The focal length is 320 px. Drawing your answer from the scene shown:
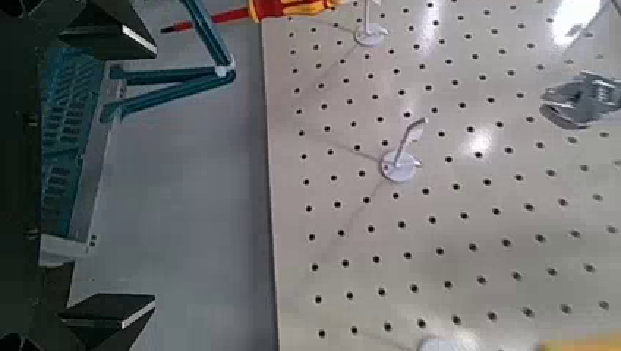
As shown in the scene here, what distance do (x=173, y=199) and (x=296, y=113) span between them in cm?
18.2

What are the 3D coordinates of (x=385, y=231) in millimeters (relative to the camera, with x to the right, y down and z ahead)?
(70, 52, 301)

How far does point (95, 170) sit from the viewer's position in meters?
0.250

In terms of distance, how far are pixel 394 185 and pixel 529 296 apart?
146mm

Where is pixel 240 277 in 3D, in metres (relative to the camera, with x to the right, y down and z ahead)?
(-0.076, 0.106, 0.337)

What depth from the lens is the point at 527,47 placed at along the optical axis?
34.2 cm

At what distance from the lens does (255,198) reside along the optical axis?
36.5 centimetres

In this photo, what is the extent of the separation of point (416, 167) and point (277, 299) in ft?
0.611

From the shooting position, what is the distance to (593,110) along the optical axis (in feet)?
0.718

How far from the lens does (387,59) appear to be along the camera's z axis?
36.7 centimetres

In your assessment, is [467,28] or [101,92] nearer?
[101,92]

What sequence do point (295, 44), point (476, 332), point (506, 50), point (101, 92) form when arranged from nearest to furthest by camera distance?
point (476, 332) < point (101, 92) < point (506, 50) < point (295, 44)

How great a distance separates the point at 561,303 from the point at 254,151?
0.334m

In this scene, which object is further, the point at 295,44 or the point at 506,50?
the point at 295,44

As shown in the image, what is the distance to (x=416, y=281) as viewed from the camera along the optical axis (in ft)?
0.926

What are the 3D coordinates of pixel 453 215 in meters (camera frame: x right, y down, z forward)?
(0.132, 0.036, 0.296)

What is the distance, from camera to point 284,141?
353 mm

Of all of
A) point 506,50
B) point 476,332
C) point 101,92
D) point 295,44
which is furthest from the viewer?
point 295,44

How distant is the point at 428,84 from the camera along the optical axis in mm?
347

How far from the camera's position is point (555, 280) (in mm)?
265

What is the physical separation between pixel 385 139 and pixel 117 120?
25.4 centimetres

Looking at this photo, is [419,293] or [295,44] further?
[295,44]

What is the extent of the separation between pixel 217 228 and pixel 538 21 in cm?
42.9
